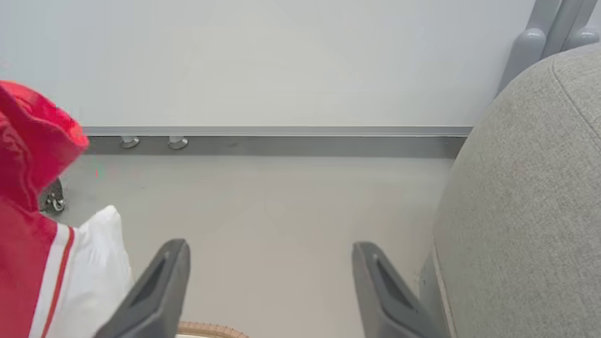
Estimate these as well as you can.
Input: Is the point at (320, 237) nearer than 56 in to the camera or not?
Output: yes
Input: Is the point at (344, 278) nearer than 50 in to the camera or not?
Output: yes
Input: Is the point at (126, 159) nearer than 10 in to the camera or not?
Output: no
